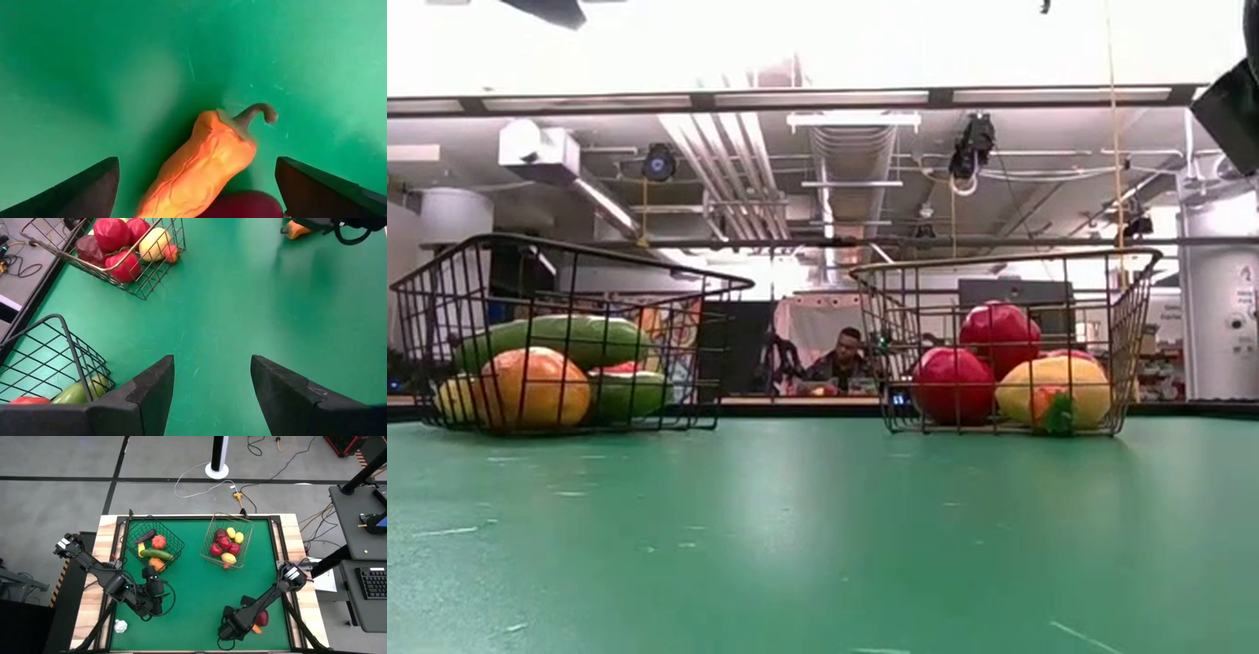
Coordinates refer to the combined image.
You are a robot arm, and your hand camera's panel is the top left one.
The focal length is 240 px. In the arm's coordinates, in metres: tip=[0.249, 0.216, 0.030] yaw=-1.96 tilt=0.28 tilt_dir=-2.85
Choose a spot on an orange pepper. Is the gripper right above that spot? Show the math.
Orange pepper: pixel (197, 174)
Spot straight below the gripper: (196, 152)
Offset right in the image: about 0.000 m
Offset up in the image: about -0.012 m
Image right, in the arm's axes = (cos(yaw), sin(yaw)) = (cos(-1.96), sin(-1.96)) = (-0.379, -0.925)
Image up, in the arm's axes = (-sin(yaw), cos(yaw)) = (0.925, -0.379)
Move = offset right * image right + offset up * image up = 0.000 * (-0.379, -0.925) + (-0.012) * (0.925, -0.379) = (-0.011, 0.005) m
Target = tip + move = (0.249, 0.216) + (-0.011, 0.005) = (0.238, 0.221) m
Length of the move = sqrt((-0.011)^2 + 0.005^2) = 0.012 m
Lined up (within 0.02 m)? 0.012 < 0.02, so yes
